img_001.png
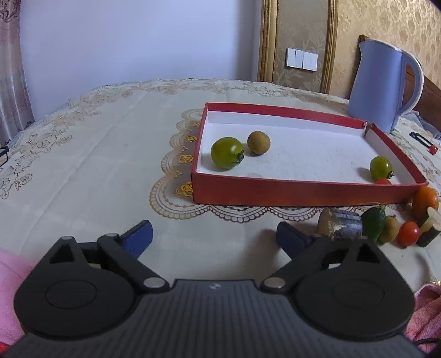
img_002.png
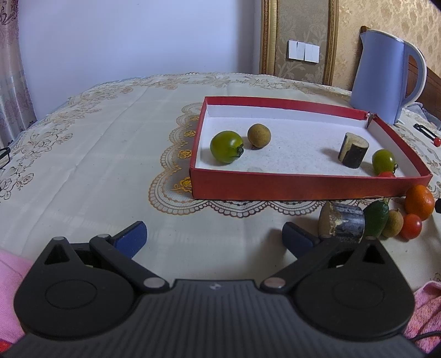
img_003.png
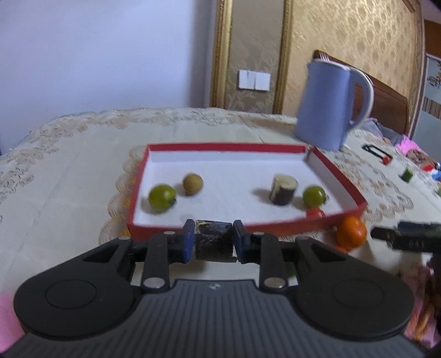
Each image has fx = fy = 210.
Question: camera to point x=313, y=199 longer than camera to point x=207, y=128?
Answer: no

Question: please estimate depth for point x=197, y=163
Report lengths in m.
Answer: 0.347 meters

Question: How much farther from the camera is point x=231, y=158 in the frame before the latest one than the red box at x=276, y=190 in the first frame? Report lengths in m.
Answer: 0.040 meters

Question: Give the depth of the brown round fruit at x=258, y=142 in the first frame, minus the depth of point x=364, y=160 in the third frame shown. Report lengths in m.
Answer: -0.219 meters

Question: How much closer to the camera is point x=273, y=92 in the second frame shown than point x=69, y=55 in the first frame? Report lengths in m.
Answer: 0.217 meters

